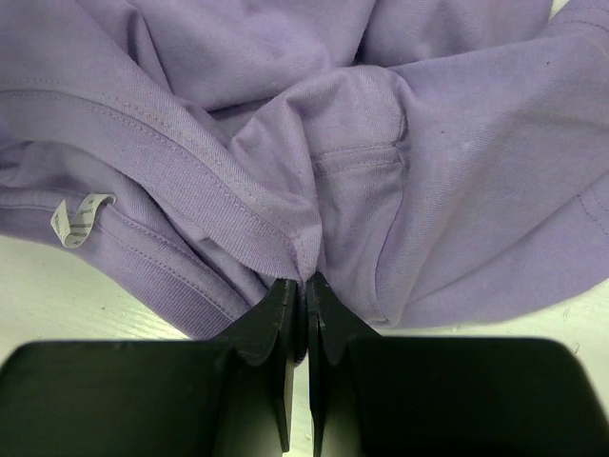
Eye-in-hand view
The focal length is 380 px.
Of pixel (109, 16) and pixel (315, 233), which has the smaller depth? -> pixel (315, 233)
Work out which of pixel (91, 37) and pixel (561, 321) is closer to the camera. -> pixel (91, 37)
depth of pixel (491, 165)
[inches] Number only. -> 5.7
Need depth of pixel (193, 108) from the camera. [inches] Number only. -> 6.5
